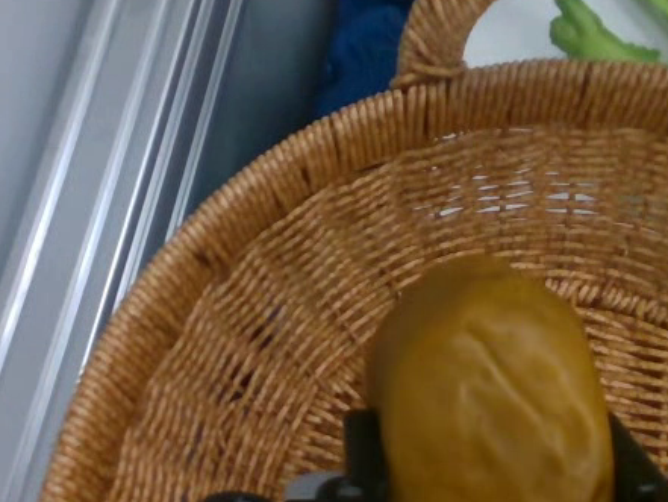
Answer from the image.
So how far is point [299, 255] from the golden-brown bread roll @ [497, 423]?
6.9 inches
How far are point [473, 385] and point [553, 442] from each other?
0.6 inches
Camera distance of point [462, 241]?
12.6 inches
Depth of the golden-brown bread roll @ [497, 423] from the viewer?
5.9 inches
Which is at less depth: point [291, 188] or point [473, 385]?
point [473, 385]
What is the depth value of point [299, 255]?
12.5 inches
